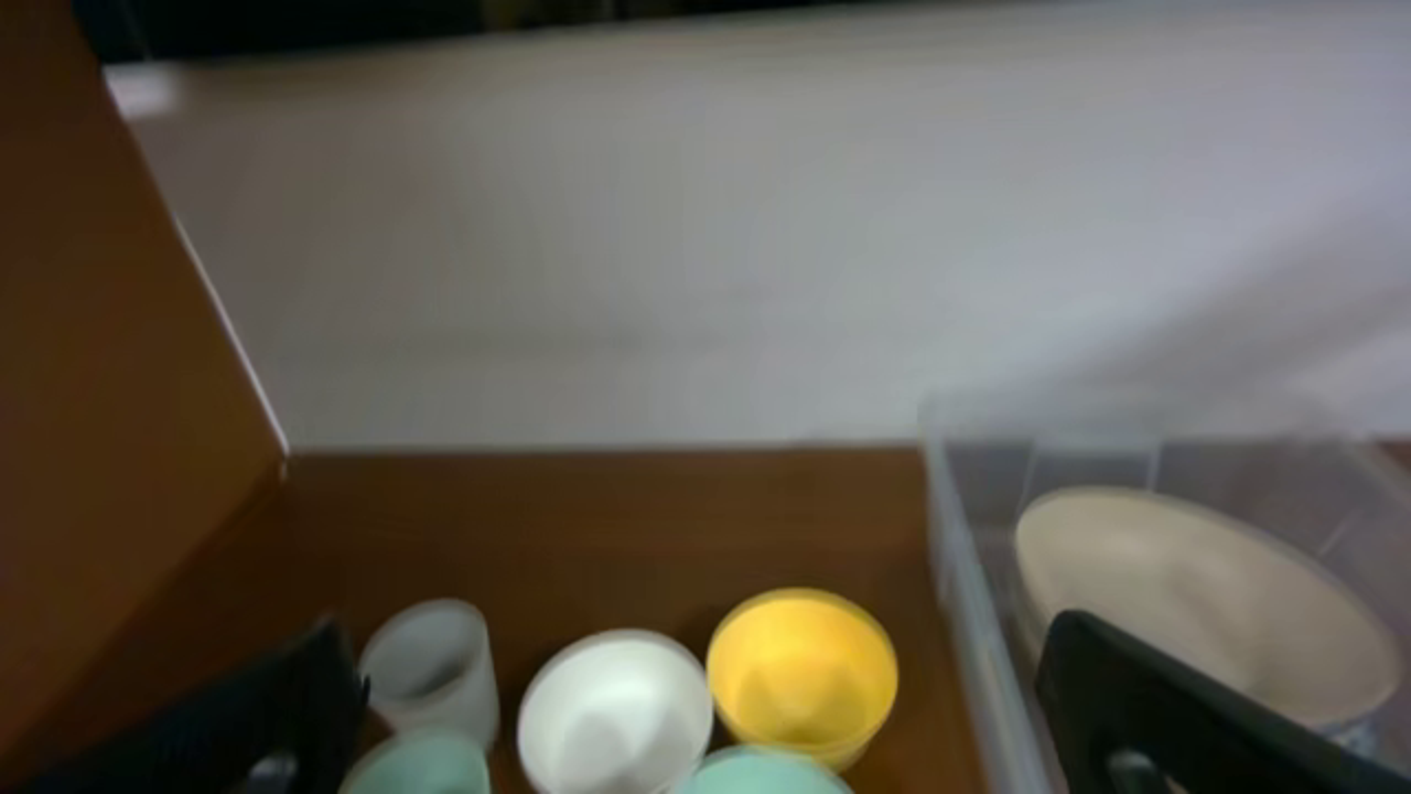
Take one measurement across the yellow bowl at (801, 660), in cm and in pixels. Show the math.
Actual span: about 12.2 cm
Edge pixels: (710, 645), (894, 699)
Apparent span = sqrt((894 - 710)^2 + (699 - 645)^2) = 192 px
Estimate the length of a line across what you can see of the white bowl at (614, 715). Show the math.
Actual span: about 11.9 cm
Edge pixels: (521, 712), (711, 712)
Apparent span = 711 - 521 = 190 px
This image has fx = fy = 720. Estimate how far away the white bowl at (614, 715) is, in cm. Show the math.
Distance = focal length * actual span / apparent span = 720 * 11.9 / 190 = 45.1 cm
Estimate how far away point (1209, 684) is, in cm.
7.1
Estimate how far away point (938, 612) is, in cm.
54.3
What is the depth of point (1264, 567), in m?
0.494
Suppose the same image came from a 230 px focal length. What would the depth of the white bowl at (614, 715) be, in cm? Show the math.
Distance = focal length * actual span / apparent span = 230 * 11.9 / 190 = 14.4 cm
